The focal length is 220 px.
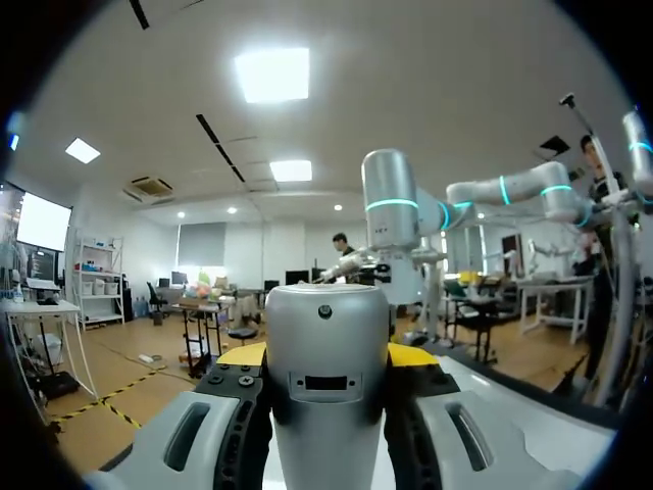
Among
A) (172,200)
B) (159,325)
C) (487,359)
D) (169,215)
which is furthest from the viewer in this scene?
(169,215)

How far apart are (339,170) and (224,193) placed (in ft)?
7.30

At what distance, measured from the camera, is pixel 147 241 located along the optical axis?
12.305 feet

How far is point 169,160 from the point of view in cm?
226.0

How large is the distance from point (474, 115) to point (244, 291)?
16.703ft

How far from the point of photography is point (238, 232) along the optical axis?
4.76 metres

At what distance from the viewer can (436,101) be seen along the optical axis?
1.61 metres

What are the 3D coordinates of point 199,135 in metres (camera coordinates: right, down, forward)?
(-1.575, -1.399, 1.948)

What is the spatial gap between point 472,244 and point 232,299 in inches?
195.01

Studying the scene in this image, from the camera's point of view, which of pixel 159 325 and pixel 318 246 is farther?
pixel 318 246

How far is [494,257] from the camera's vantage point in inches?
160.20

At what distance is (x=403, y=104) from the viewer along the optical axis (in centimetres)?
174.7

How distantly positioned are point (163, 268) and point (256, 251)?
2553 mm

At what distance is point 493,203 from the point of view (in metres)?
0.57

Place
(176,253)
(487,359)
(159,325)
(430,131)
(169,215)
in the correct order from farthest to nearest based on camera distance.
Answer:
(176,253), (169,215), (159,325), (430,131), (487,359)

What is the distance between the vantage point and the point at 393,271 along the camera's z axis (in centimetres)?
34.5

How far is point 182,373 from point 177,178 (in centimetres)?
296.7

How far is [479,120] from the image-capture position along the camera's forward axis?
1.73 meters

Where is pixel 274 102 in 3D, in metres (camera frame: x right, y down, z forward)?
(-0.556, -1.475, 1.704)

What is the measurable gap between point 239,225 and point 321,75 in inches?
160.51

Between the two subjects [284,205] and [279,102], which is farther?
[284,205]

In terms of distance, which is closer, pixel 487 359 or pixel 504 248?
pixel 487 359

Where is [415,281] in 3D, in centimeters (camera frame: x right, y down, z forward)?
(14.4, 4.9, 34.8)
